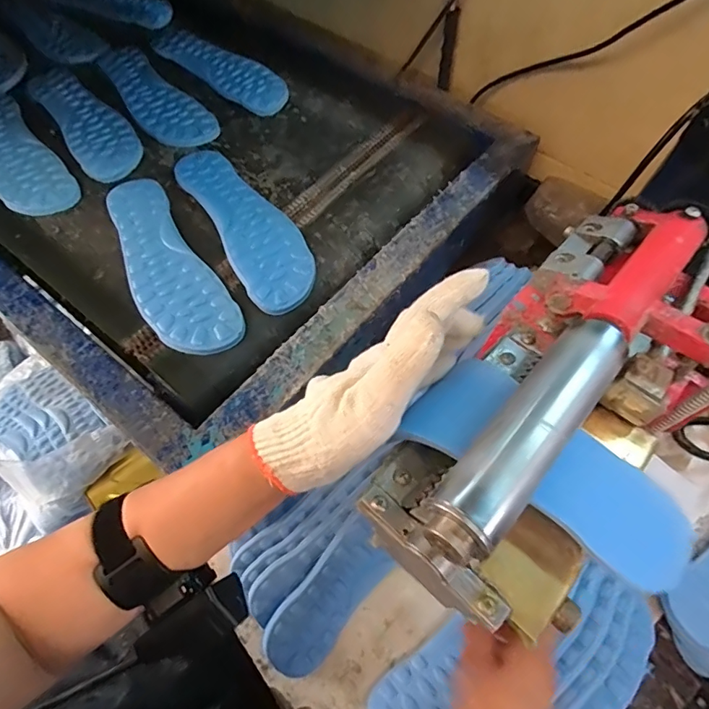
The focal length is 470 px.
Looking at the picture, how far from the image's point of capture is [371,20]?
691mm

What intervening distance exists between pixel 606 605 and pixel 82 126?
76.9cm

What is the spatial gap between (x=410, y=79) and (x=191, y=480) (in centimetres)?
64.8

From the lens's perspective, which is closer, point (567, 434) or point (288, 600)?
point (567, 434)

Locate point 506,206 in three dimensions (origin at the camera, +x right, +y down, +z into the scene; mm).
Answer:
(218, -214, 697)

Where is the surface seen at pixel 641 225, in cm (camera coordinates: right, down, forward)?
(21.7, -9.8, 37.0)

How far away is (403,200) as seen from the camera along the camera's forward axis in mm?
569

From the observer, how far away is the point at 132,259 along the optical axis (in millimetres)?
488

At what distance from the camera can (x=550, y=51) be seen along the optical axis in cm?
56.9

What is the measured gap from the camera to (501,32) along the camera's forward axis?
58.4 cm

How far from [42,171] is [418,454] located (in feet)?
1.80

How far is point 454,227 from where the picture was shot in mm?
535

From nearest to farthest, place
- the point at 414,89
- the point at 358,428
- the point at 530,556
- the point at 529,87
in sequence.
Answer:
the point at 358,428 → the point at 530,556 → the point at 529,87 → the point at 414,89

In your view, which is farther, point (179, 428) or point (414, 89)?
point (414, 89)

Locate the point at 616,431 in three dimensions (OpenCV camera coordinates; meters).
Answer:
(0.176, 0.052, 0.325)

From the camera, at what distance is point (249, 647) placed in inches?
16.38

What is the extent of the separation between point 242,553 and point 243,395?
0.14 m

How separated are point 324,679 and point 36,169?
2.046 ft

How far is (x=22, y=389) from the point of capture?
29.98 inches

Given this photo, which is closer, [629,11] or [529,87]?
[629,11]

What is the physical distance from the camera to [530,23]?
0.56m

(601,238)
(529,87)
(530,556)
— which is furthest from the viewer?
(529,87)

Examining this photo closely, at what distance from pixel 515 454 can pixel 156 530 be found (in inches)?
8.25
